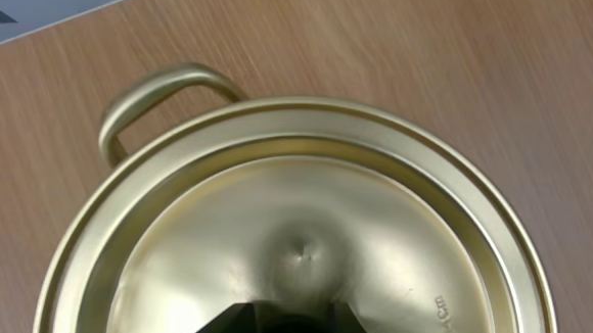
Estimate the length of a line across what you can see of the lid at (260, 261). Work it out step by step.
True size ≈ 17.1 cm
Edge pixels: (62, 240), (548, 292)
Size in the image = sqrt((548 - 62)^2 + (292 - 240)^2) = 489 px
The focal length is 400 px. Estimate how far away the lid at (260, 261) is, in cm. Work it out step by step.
Distance from the camera = focal length * true size / size in the image = 400 * 17.1 / 489 = 14.0 cm
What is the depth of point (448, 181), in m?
0.142
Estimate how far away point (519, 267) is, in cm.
14.1
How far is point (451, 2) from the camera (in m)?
0.257
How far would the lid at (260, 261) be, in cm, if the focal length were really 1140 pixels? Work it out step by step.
Distance from the camera = focal length * true size / size in the image = 1140 * 17.1 / 489 = 39.9 cm
